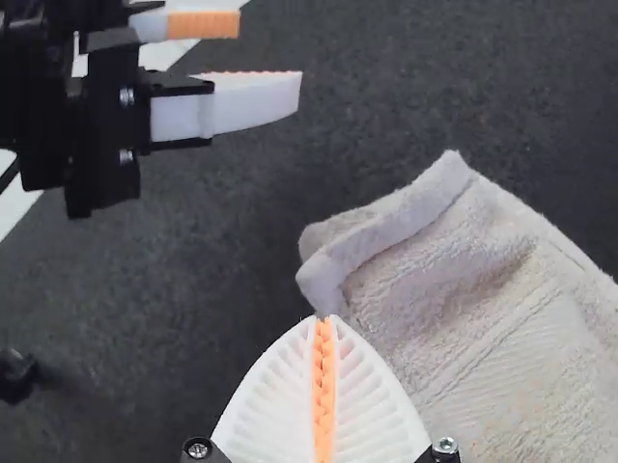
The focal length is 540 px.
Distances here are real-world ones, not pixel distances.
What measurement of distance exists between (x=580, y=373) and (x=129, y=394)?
0.22 meters

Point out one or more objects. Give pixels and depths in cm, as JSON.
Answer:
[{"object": "towel", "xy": [483, 309], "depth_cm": 18.4}]

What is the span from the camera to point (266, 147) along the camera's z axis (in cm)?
30.0

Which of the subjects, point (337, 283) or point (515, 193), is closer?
point (337, 283)

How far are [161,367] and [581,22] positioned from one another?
316mm

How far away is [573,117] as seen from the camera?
9.33 inches

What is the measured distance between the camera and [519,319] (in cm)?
18.0

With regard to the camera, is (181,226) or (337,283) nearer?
(337,283)

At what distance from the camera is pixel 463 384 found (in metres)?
0.18

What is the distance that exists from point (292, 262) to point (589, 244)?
0.14m

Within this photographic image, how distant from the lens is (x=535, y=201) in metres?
0.23

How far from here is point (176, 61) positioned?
0.37 meters

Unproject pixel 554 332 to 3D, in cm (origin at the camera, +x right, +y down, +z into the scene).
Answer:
(8.8, 3.3, 17.6)

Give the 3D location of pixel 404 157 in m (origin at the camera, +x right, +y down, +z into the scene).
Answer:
(0.044, -0.043, 0.265)

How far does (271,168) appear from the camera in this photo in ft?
0.96

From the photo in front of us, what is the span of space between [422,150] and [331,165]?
49 mm

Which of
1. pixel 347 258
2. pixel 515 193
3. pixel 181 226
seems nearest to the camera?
pixel 347 258

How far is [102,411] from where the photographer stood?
26.6 cm
